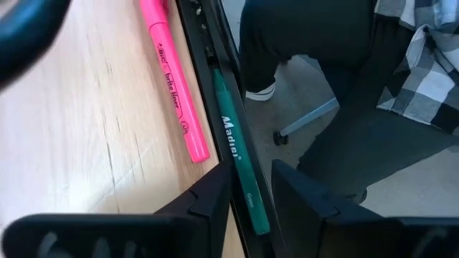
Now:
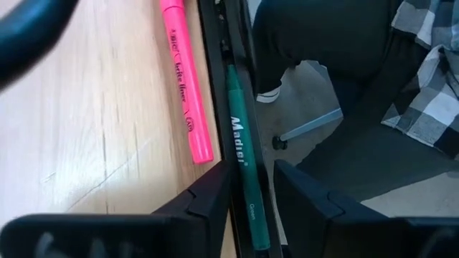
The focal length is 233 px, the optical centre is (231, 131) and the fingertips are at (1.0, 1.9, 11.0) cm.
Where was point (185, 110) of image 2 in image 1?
[179, 115]
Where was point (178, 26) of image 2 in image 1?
[165, 40]
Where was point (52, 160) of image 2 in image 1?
[65, 173]
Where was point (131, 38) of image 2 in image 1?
[123, 55]
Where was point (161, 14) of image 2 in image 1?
[148, 31]
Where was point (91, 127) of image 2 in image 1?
[95, 139]
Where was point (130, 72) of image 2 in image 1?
[125, 86]
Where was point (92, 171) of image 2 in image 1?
[102, 179]
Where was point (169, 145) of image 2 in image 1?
[169, 149]
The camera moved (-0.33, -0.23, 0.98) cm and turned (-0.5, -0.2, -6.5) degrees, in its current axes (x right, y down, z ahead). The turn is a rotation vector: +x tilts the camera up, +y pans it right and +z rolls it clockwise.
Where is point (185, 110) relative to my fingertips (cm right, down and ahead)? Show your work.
Same point in image 1: (179, 115)
Lens distortion: small
With the camera's turn undone = (179, 115) rotated by (0.5, 0.2, 6.5) degrees = (182, 107)
Parallax in x = 182 - 185 = -3 px, too small to triangulate
Estimated depth ~ 9.7 cm
Right of the camera = (x - centre x) * depth / focal length = (185 - 231) * 9.7 / 233 = -1.9 cm
Down from the camera = (y - centre y) * depth / focal length = (110 - 131) * 9.7 / 233 = -0.9 cm
From the fingertips = (right, down, depth) - fingertips = (-1.9, -0.9, 9.7) - (1.0, 1.9, 11.0) = (-2.9, -2.8, -1.3) cm
Between the fingers? no
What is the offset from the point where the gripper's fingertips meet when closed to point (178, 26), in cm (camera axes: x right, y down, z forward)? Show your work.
Same point in image 1: (165, 40)
Lens distortion: small
With the camera's turn undone = (165, 40) rotated by (0.5, 0.2, 6.5) degrees = (177, 31)
Parallax in y = 31 - 26 = 5 px, too small to triangulate
Estimated depth ~ 10.0 cm
Right of the camera = (x - centre x) * depth / focal length = (178 - 231) * 10.0 / 233 = -2.3 cm
Down from the camera = (y - centre y) * depth / focal length = (26 - 131) * 10.0 / 233 = -4.5 cm
From the fingertips = (right, down, depth) - fingertips = (-2.3, -4.5, 10.0) - (1.0, 1.9, 11.0) = (-3.3, -6.4, -1.0) cm
Between the fingers? no
